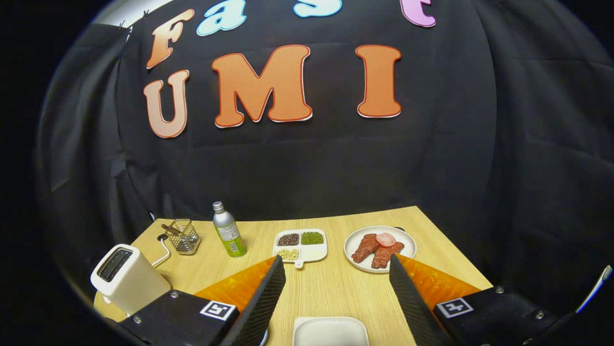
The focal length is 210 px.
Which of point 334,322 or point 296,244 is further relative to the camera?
point 296,244

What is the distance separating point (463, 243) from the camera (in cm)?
80.6

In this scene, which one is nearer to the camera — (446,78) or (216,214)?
(216,214)

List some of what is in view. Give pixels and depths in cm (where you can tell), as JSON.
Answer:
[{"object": "wooden table", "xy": [332, 296], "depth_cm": 40.0}, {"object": "green-labelled bottle", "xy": [228, 230], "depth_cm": 53.4}, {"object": "white toaster", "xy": [127, 277]}, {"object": "empty white rectangular plate", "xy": [330, 339]}, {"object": "wire basket", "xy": [184, 237]}]

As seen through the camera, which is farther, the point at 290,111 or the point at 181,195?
the point at 181,195

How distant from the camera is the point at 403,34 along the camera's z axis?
0.55 meters

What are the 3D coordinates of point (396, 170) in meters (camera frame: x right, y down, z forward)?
(0.336, -0.011, 0.750)

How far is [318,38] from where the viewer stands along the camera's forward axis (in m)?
0.59

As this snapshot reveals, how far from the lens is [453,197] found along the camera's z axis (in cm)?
74.7

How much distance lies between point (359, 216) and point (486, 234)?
0.69 meters

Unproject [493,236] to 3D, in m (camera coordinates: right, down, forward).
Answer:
(0.848, 0.350, 0.648)

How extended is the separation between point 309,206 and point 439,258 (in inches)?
20.70

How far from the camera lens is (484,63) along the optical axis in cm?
52.5

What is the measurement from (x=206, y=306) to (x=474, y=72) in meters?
1.02

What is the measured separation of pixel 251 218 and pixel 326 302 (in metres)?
0.57

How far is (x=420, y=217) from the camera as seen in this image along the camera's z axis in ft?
2.21

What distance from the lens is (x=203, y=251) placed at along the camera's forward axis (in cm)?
59.5

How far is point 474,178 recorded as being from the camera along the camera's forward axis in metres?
0.70
